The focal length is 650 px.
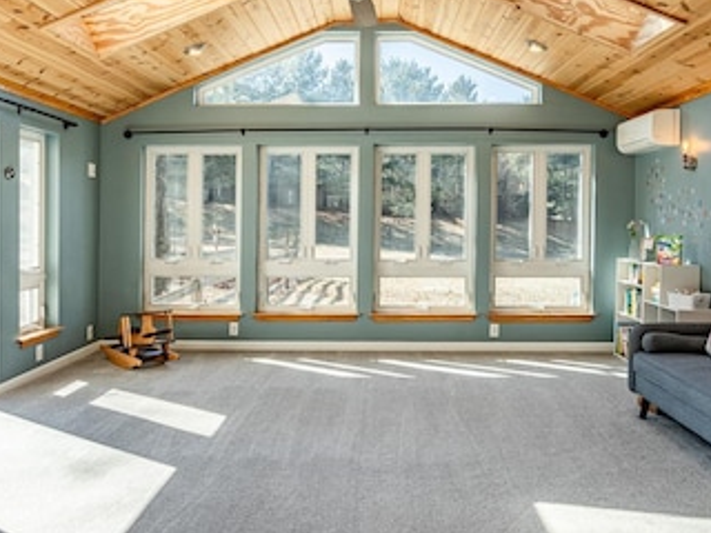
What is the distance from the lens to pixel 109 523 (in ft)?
9.41

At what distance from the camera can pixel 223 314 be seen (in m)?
6.62

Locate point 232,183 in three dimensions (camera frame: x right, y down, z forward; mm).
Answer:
(-1253, -866, 6642)

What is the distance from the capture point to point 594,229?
6.43 metres

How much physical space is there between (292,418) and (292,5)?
333cm

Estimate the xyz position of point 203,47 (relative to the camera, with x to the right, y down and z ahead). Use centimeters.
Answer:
(-131, -190, 555)

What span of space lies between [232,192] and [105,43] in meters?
2.10

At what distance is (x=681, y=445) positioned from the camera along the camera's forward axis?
3.83 m

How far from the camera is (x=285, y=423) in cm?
428

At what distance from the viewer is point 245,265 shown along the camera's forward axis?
260 inches

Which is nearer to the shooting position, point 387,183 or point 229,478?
point 229,478

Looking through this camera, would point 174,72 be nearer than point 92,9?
No

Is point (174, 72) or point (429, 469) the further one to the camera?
point (174, 72)

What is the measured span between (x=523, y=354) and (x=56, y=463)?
14.1 ft

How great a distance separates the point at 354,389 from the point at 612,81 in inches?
136

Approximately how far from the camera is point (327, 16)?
19.9 ft

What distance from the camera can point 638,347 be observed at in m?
4.42

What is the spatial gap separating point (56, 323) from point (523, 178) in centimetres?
464

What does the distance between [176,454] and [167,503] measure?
2.17 ft

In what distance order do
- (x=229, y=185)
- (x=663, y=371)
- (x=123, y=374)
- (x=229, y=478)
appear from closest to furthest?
(x=229, y=478) < (x=663, y=371) < (x=123, y=374) < (x=229, y=185)

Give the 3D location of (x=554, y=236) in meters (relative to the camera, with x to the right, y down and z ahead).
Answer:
(2.04, -0.32, 6.56)

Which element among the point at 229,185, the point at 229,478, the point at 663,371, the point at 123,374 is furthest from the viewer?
the point at 229,185

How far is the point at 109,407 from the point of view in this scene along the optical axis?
4.63 m
